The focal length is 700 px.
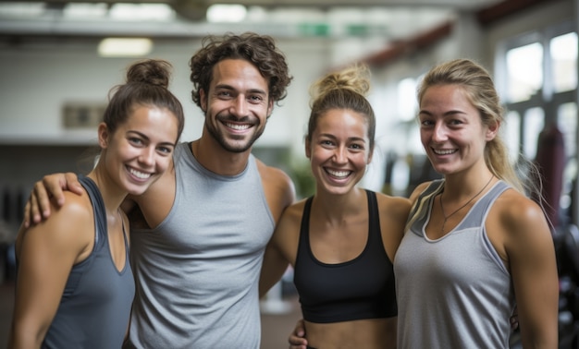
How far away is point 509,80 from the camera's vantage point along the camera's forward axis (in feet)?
30.1

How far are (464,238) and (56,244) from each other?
1.17 m

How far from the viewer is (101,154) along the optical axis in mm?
2084

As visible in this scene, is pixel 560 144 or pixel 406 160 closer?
pixel 560 144

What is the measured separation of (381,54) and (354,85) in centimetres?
1044

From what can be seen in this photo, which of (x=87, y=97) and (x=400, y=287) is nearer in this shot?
(x=400, y=287)

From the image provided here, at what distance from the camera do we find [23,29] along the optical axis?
10844 mm

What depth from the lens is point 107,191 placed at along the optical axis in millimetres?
2029

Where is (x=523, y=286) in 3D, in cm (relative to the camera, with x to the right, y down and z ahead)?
(68, 33, 203)

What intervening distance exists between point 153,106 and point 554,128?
12.4 ft

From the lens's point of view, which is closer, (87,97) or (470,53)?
(470,53)

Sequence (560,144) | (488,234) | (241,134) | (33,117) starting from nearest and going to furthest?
(488,234) < (241,134) < (560,144) < (33,117)

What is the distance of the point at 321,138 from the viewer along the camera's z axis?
251 centimetres

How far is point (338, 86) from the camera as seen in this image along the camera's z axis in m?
2.67

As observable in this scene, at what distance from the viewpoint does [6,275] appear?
11.5m

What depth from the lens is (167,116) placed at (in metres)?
2.06

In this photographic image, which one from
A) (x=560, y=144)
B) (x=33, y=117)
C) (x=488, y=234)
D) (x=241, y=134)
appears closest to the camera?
(x=488, y=234)

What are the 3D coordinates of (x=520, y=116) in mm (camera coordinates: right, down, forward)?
(2895, -725, 8742)

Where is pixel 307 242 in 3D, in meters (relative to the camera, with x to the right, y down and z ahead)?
(0.07, 0.25, 2.58)

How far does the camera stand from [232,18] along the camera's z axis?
9258 mm

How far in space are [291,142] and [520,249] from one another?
431 inches

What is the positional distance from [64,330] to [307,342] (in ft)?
3.22

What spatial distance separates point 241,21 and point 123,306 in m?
7.87
